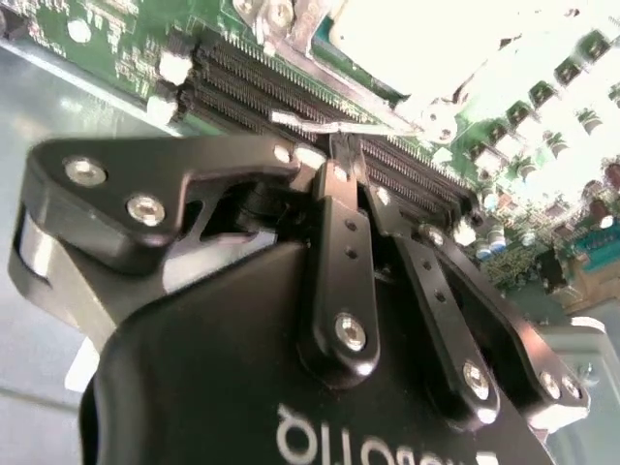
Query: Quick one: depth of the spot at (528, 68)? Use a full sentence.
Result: From the viewpoint of this photo, the spot at (528, 68) is 0.141 m away.
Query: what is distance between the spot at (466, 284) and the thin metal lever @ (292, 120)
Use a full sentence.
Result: The thin metal lever @ (292, 120) lies at a distance from the spot at (466, 284) of about 0.100 m.
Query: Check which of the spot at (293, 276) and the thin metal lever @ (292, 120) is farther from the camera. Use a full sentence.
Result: Between the spot at (293, 276) and the thin metal lever @ (292, 120), the more distant from the lens is the thin metal lever @ (292, 120).
